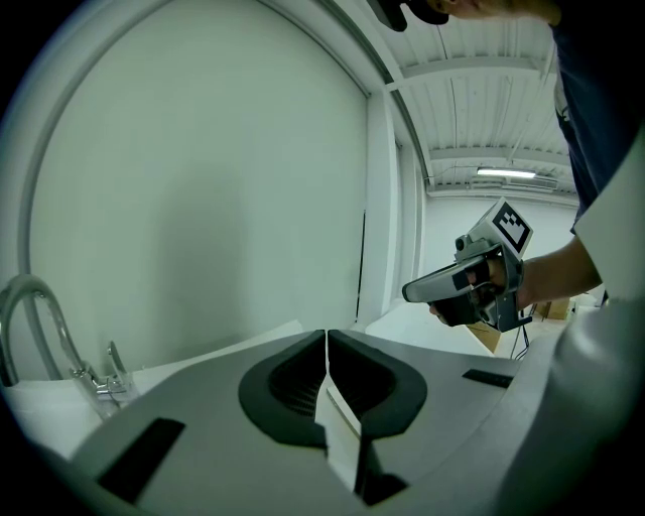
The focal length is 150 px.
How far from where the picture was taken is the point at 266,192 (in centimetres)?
48.0

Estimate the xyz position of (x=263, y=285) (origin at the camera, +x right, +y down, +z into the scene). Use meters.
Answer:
(-0.208, 0.099, 0.508)

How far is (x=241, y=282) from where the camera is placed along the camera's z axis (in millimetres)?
444

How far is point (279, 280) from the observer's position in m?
0.56

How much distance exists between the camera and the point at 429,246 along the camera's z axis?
3393 millimetres

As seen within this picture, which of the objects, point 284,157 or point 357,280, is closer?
point 284,157

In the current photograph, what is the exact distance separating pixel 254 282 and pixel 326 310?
0.47 meters

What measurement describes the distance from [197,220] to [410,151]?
2438 mm

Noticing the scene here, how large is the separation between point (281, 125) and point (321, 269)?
661 millimetres

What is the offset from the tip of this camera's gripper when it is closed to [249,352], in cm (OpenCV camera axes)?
(-18.1, 17.1, 19.5)

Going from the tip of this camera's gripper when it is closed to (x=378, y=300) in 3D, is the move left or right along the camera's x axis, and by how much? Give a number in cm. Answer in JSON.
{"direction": "right", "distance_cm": 40.5}

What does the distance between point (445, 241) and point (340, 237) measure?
3771mm

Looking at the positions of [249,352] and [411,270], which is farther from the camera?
[411,270]

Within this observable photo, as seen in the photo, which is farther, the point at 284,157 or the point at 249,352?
the point at 284,157

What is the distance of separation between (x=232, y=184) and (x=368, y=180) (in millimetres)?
1003

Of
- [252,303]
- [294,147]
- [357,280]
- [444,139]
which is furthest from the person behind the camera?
[444,139]

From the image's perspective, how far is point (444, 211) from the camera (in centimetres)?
314.8

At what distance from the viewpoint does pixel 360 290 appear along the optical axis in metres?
1.15

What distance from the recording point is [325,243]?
0.75 m

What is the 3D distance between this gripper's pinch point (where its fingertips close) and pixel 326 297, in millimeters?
708

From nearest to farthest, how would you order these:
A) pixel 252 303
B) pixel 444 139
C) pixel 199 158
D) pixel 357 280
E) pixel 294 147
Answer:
pixel 199 158 < pixel 252 303 < pixel 294 147 < pixel 357 280 < pixel 444 139

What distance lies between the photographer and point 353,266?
1.00 metres

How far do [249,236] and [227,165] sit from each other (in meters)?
0.23

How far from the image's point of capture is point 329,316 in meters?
0.84

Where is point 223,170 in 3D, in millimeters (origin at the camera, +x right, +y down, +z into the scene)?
(-287, -251, 358)

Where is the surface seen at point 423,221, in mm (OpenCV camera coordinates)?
(1870, -675, 2484)

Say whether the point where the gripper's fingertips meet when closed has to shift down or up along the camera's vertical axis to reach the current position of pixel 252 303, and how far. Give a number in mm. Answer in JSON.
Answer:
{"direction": "down", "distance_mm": 104}
